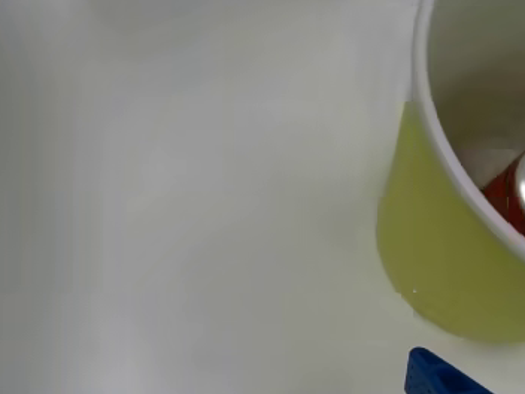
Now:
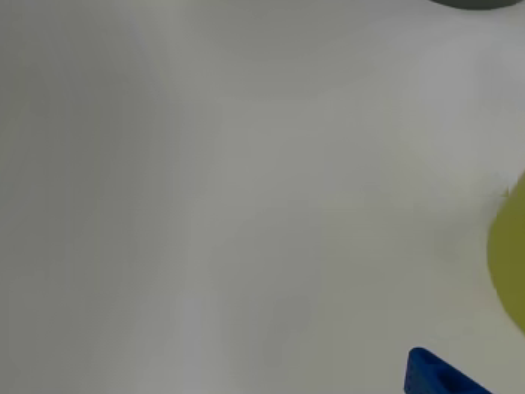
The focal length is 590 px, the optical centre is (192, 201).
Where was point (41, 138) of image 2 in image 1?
out of view
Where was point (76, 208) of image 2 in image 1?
out of view
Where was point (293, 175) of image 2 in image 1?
[193, 177]
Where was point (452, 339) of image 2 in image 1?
[345, 316]
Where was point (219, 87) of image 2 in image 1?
[120, 97]
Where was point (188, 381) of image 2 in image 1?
[112, 386]
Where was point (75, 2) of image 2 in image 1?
out of view
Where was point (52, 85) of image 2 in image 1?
out of view
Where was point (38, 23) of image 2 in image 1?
out of view
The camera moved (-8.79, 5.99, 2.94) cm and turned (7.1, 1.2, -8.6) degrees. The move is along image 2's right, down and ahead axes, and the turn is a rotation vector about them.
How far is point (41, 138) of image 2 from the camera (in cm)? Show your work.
Match in image 1: out of view, so can't triangulate
Depth by eye ~ 47.2 cm
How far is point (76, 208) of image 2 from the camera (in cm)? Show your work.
Match in image 1: out of view, so can't triangulate
Depth by eye ~ 44.1 cm
